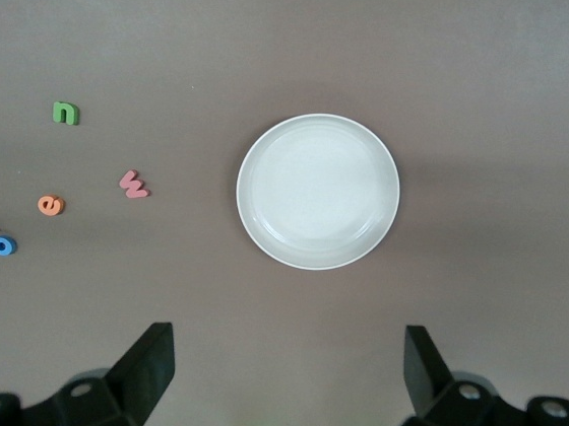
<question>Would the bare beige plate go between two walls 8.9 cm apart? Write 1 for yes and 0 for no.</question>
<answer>0</answer>
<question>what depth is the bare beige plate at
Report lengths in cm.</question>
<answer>49.7</answer>
